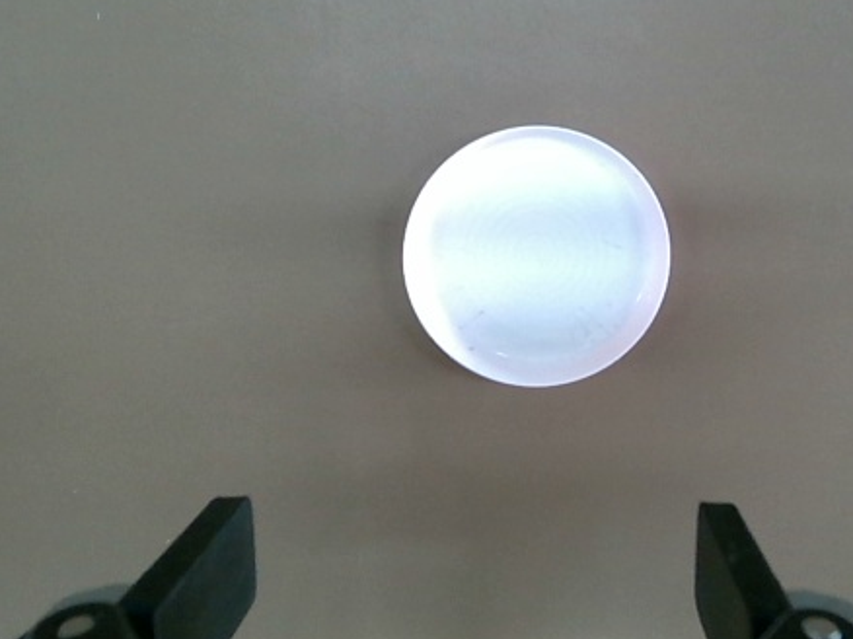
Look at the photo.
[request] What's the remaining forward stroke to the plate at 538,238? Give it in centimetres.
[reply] 38 cm
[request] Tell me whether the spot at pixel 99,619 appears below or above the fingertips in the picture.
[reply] below
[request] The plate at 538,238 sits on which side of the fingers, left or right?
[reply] right
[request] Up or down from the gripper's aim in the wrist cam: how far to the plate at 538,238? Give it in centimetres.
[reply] up by 2 cm
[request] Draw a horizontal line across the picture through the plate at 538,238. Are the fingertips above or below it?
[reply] below
